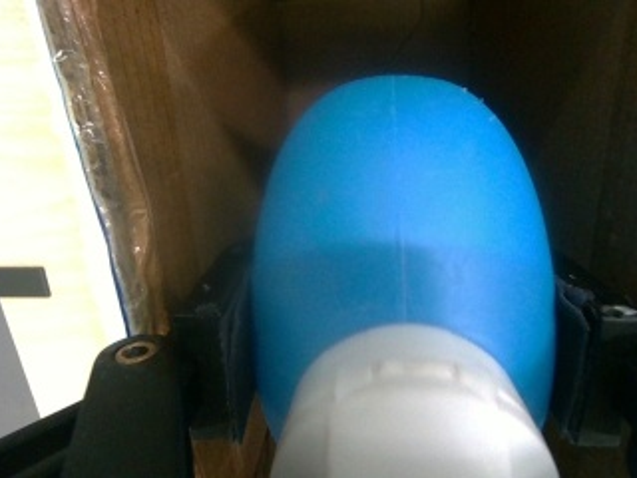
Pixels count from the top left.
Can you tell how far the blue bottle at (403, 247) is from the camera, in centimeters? It's roughly 7.3 cm from the lens.
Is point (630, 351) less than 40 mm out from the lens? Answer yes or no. No
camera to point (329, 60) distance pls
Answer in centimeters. The camera is 22.2 cm from point (329, 60).
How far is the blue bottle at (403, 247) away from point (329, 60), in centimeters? That's roughly 17.6 cm.
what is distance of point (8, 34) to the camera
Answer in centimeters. Depth: 24.0 cm.
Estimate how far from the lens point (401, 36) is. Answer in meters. Somewhere near 0.215 m.
